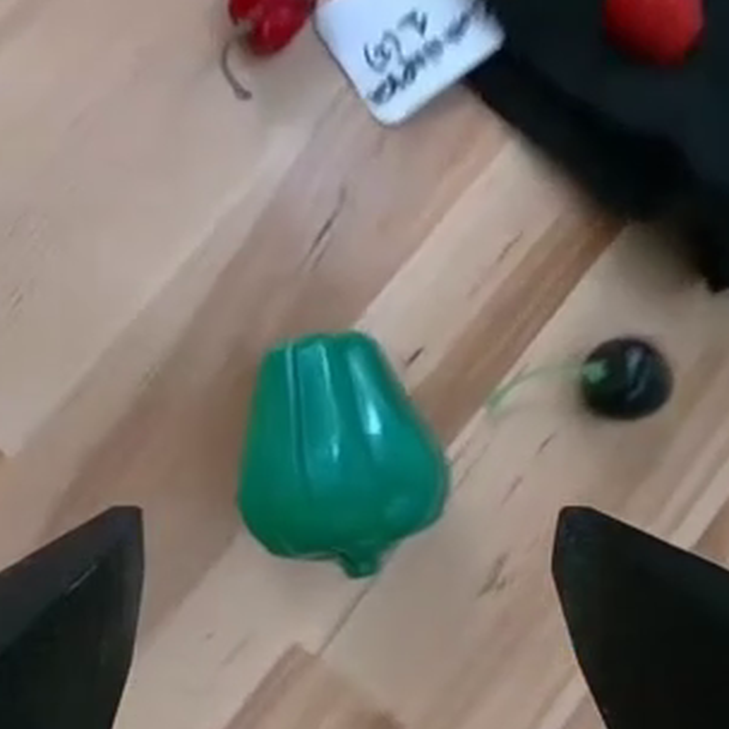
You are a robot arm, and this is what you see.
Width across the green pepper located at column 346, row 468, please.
4.7 cm
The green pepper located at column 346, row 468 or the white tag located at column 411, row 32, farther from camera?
the white tag
